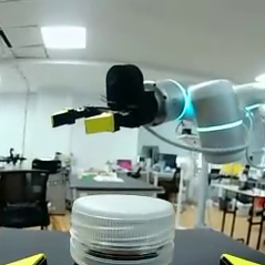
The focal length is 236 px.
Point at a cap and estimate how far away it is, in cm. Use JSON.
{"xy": [121, 228], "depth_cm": 6.8}
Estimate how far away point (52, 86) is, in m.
3.420
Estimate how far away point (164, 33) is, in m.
2.131
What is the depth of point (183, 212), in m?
3.908
